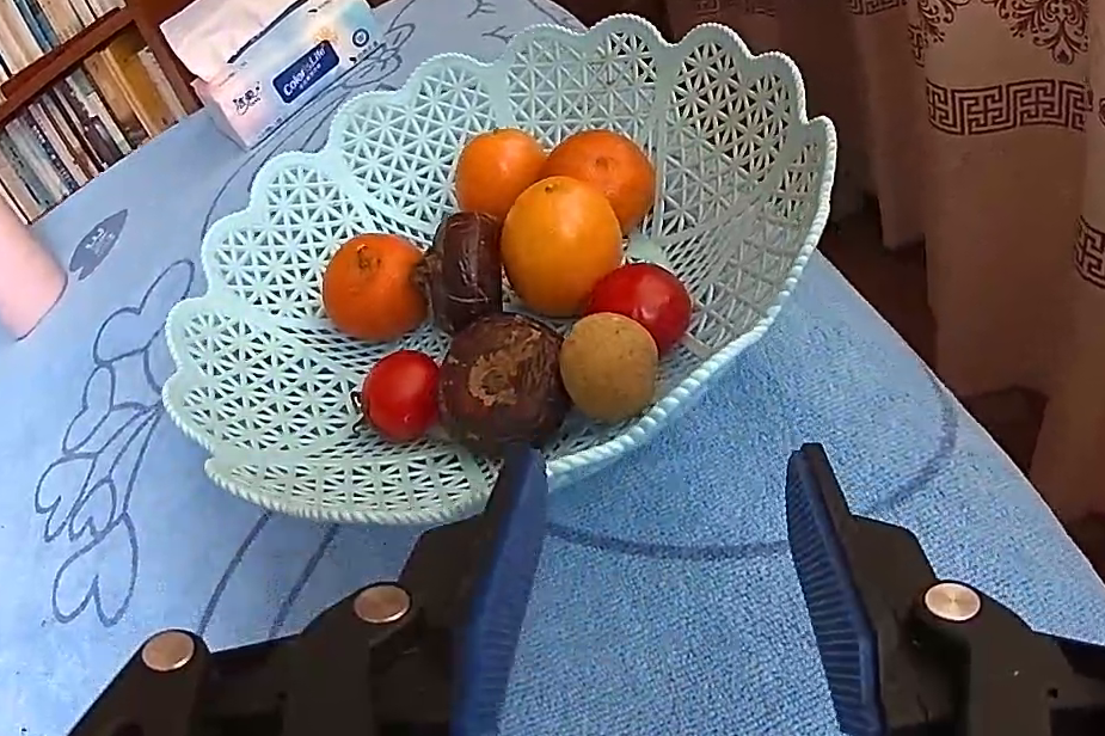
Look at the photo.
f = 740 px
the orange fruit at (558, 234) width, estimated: 0.033 m
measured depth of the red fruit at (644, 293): 0.204 m
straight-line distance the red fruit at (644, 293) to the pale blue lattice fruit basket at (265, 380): 0.125 m
